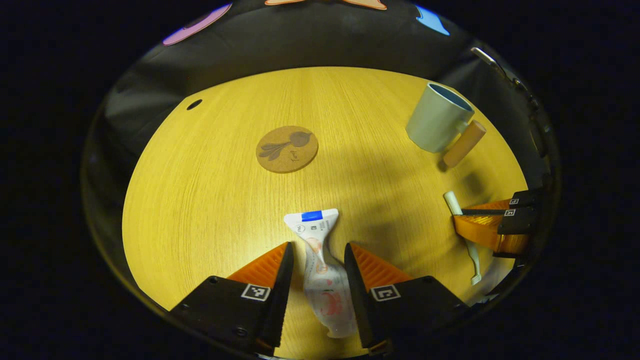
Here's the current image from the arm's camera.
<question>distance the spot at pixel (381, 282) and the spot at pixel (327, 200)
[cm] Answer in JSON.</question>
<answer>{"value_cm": 9.6}</answer>
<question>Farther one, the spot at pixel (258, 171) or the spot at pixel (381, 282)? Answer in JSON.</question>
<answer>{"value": "spot at pixel (258, 171)"}</answer>
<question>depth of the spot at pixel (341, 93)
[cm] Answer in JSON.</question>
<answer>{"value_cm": 24.9}</answer>
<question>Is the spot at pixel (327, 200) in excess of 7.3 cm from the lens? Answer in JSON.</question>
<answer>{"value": true}</answer>
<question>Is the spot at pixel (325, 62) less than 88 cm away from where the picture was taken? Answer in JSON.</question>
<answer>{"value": true}</answer>
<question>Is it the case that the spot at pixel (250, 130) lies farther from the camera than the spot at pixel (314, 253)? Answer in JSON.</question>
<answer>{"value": true}</answer>
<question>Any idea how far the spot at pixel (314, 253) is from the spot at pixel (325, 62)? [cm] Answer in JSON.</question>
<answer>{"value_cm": 53.7}</answer>
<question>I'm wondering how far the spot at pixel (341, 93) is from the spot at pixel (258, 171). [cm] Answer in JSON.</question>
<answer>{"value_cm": 21.7}</answer>
